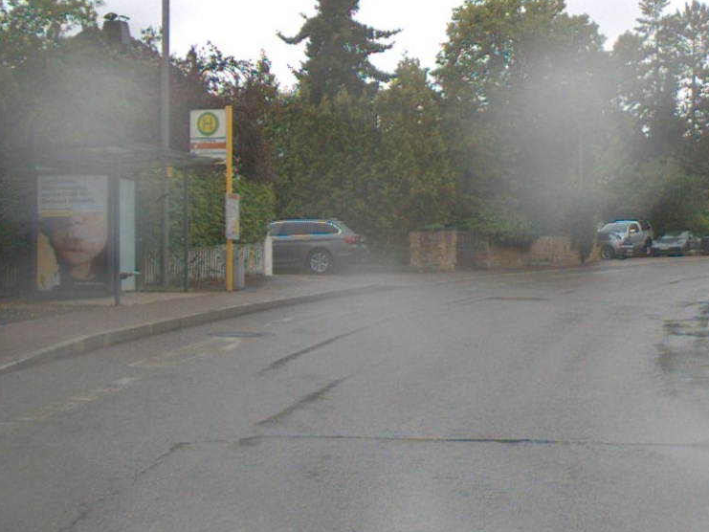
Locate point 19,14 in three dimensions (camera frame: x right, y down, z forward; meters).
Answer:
(-4.86, -3.49, 22.69)

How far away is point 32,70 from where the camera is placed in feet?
74.9

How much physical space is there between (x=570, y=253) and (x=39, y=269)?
37.1 metres

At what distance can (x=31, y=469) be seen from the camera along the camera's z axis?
982cm

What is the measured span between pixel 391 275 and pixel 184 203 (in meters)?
11.1

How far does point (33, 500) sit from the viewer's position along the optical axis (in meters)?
8.70

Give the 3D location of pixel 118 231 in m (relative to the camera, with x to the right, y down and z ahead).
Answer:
(-3.65, -0.52, 24.18)

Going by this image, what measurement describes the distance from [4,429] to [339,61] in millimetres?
42265

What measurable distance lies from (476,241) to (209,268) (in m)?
19.5

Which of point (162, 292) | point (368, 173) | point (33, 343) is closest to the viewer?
point (33, 343)

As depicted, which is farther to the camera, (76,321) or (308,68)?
(308,68)

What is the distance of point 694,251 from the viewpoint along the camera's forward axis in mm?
77114

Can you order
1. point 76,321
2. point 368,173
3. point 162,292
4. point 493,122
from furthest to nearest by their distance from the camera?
1. point 493,122
2. point 368,173
3. point 162,292
4. point 76,321

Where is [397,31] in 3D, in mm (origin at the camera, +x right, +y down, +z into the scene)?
(1572, -8086, 55607)

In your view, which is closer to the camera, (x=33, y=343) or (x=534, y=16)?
(x=33, y=343)

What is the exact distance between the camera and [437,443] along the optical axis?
36.5 feet

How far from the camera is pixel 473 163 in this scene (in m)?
51.6

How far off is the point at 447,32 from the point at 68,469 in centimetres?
4771

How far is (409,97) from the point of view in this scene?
4779 cm

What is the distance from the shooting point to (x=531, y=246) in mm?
54573

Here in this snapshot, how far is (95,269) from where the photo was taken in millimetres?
24184

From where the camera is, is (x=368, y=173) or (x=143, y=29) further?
(x=368, y=173)

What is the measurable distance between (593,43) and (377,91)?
793 cm
